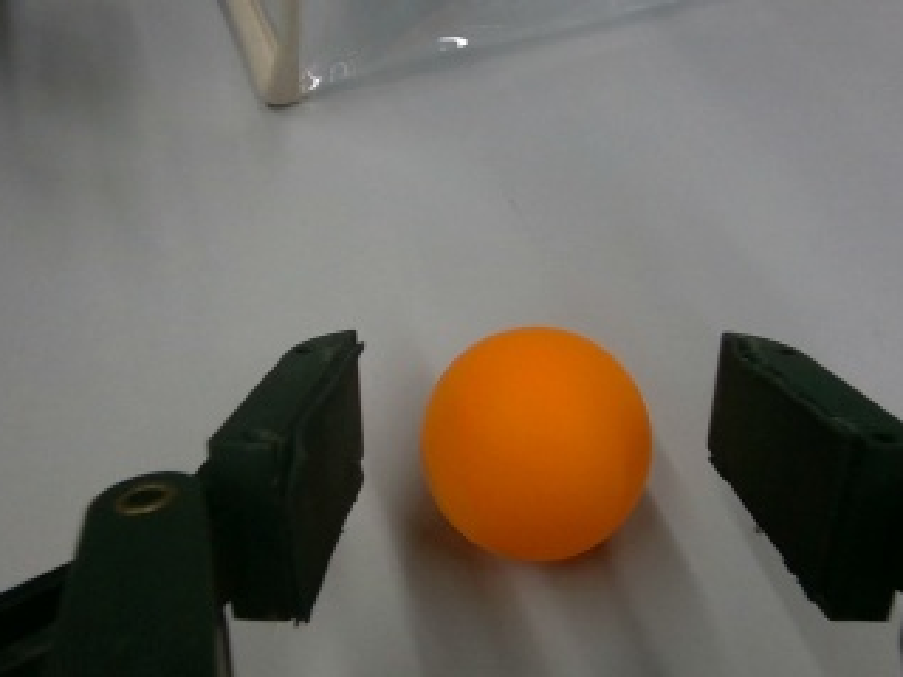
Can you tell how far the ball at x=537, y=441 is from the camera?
92 mm
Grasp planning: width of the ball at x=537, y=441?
38 mm
